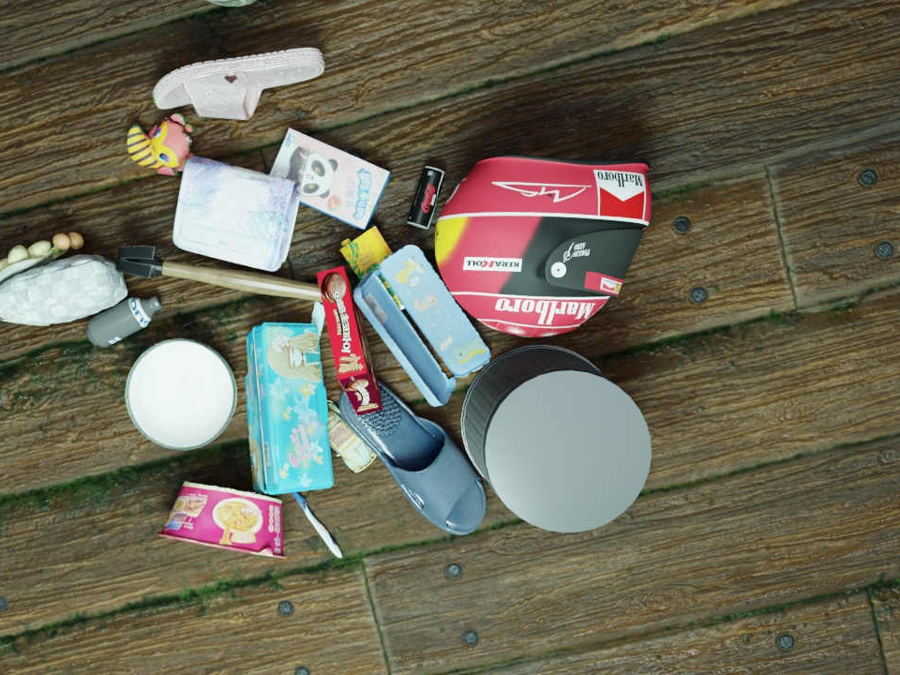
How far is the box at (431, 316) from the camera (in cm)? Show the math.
Opposite edges: (382, 260), (466, 376)
Physical size ~ 19.3 cm
Size in the image = sqrt((466 - 382)**2 + (376 - 260)**2) = 143 px
Focal length ~ 860 px
Depth = focal length * physical size / size in the image = 860 * 19.3 / 143 = 116.1 cm
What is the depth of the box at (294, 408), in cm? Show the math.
Opposite edges: (280, 322), (294, 492)
Physical size ~ 23.7 cm
Size in the image = sqrt((294 - 280)**2 + (492 - 322)**2) = 171 px
Depth = focal length * physical size / size in the image = 860 * 23.7 / 171 = 119.2 cm
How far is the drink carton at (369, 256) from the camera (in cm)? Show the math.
Opposite edges: (347, 263), (383, 238)
Physical size ~ 6.0 cm
Size in the image = sqrt((383 - 347)**2 + (263 - 238)**2) = 44 px
Depth = focal length * physical size / size in the image = 860 * 6.0 / 44 = 117.3 cm
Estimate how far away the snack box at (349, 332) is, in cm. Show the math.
Opposite edges: (327, 269), (366, 415)
Physical size ~ 19.7 cm
Size in the image = sqrt((366 - 327)**2 + (415 - 269)**2) = 151 px
Depth = focal length * physical size / size in the image = 860 * 19.7 / 151 = 112.2 cm
